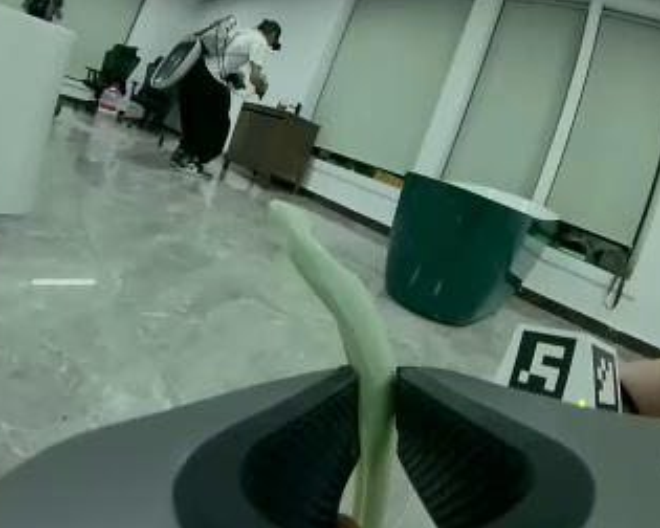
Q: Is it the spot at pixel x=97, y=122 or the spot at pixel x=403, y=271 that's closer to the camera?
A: The spot at pixel x=403, y=271.
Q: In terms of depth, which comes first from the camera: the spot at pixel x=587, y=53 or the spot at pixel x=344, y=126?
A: The spot at pixel x=587, y=53.
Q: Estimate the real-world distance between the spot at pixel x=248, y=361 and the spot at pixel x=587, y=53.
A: 2.92 metres.
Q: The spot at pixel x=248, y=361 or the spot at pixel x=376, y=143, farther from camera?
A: The spot at pixel x=376, y=143.
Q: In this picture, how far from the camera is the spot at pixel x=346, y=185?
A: 2.87 metres.
